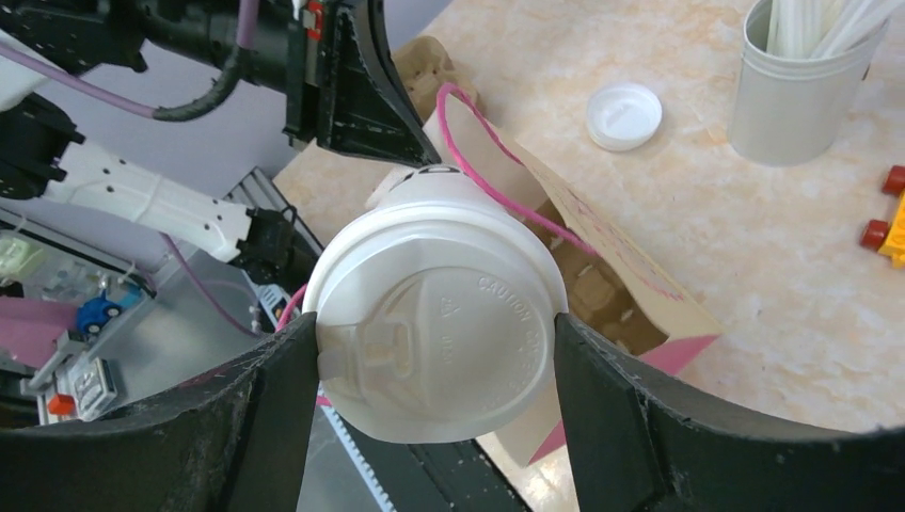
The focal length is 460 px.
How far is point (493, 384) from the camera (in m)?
0.146
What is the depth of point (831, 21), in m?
0.386
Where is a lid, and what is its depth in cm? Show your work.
Position in the image: (623, 106)
Edge pixels: (588, 128), (660, 104)
Size in the image = √((660 − 588)² + (128 − 104)²) = 76 px
Real size ≈ 9.1 cm
Distance from the camera = focal length × real size ÷ size in the image = 460 × 9.1 ÷ 76 = 55.1 cm
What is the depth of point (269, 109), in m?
0.847
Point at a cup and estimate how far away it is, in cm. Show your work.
Position in the image: (796, 93)
Edge pixels: (738, 77), (854, 98)
Size in the image = √((854 − 738)² + (98 − 77)²) = 118 px
Real size ≈ 10.7 cm
Distance from the camera = focal length × real size ÷ size in the image = 460 × 10.7 ÷ 118 = 41.7 cm
